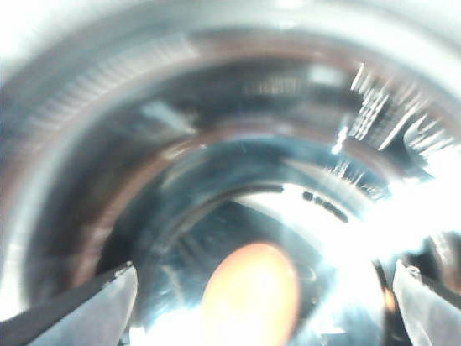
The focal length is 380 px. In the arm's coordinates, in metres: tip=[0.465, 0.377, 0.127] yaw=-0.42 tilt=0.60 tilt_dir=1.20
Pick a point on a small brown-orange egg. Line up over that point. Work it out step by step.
Small brown-orange egg: pixel (251, 293)
Spot straight below the gripper: (276, 278)
Offset right in the picture ≈ -0.013 m
Offset up in the picture ≈ -0.008 m
Picture right, in the arm's axes = (cos(yaw), sin(yaw)) = (cos(-0.42), sin(-0.42)) = (0.913, -0.408)
Picture up, in the arm's axes = (-sin(yaw), cos(yaw)) = (0.408, 0.913)
Move = offset right * picture right + offset up * picture up = -0.013 * (0.913, -0.408) + (-0.008) * (0.408, 0.913) = (-0.015, -0.002) m
Target = tip + move = (0.465, 0.377) + (-0.015, -0.002) = (0.450, 0.375) m
Length of the move = sqrt((-0.015)^2 + (-0.002)^2) = 0.015 m
Lined up before moving (within 0.02 m)? 0.015 < 0.02, so yes
